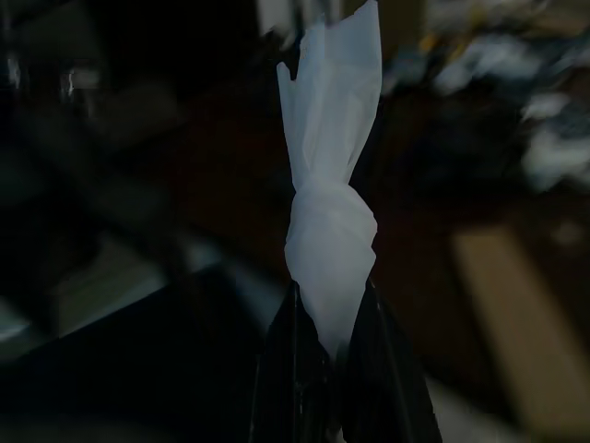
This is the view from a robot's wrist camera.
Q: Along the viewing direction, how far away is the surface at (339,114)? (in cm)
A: Seen from the camera, the surface at (339,114) lies at a depth of 10.2 centimeters.
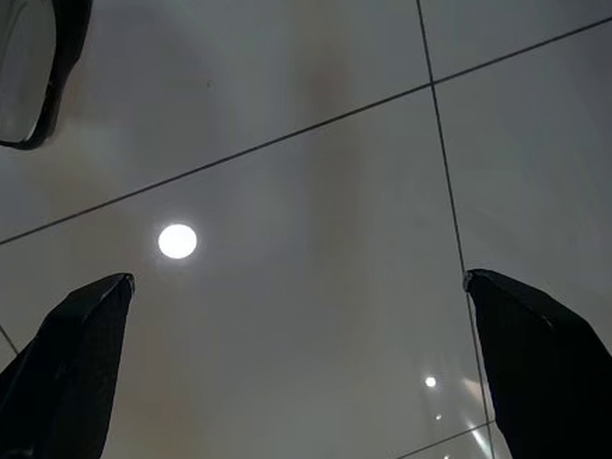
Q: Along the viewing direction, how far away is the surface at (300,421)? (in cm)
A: Seen from the camera, the surface at (300,421) lies at a depth of 82.2 centimeters.
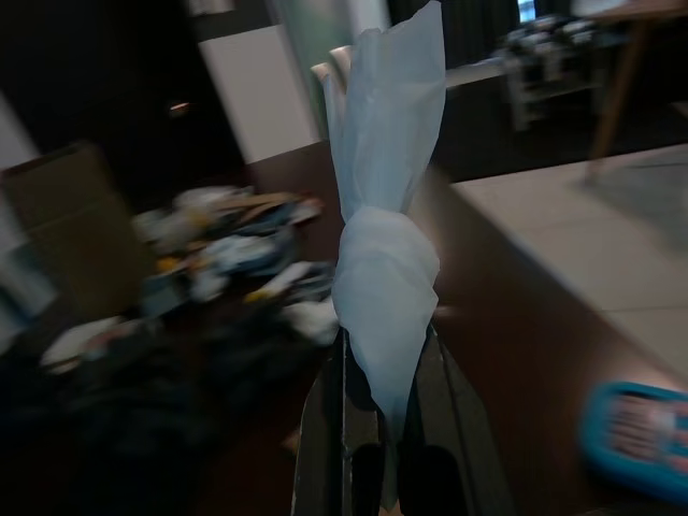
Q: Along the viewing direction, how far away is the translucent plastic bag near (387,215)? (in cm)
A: Seen from the camera, the translucent plastic bag near (387,215) lies at a depth of 9.6 centimeters.
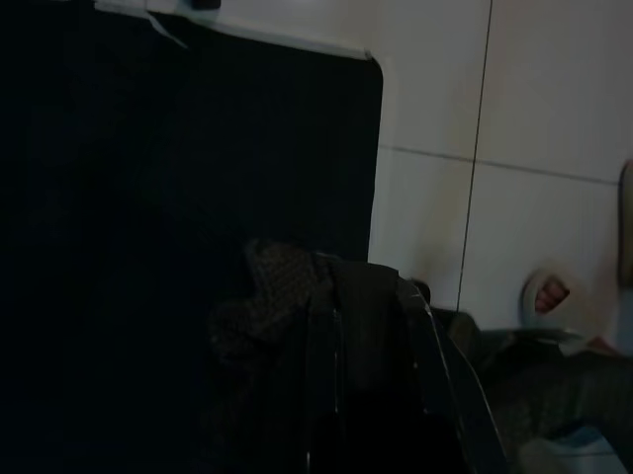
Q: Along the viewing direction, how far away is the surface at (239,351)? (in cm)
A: Seen from the camera, the surface at (239,351) lies at a depth of 11.0 centimeters.
